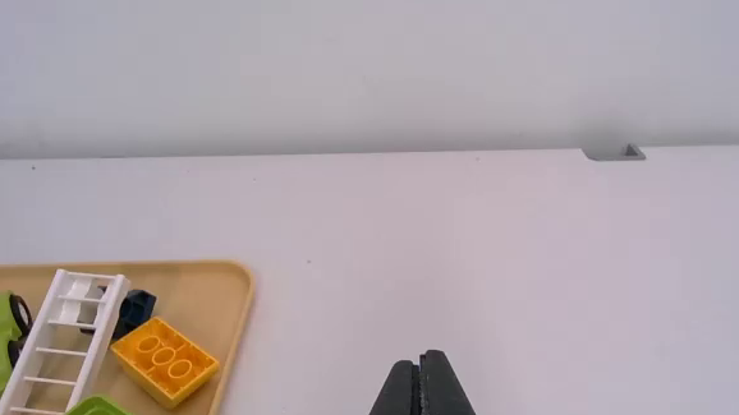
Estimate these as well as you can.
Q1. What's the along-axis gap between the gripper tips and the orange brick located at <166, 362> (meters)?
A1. 0.151 m

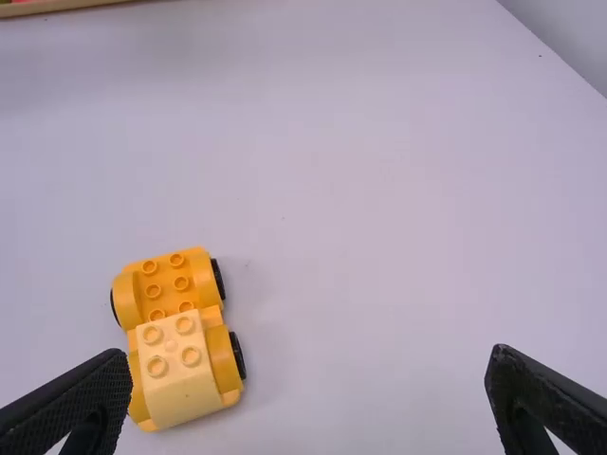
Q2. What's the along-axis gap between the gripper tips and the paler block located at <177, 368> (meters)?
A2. 0.060 m

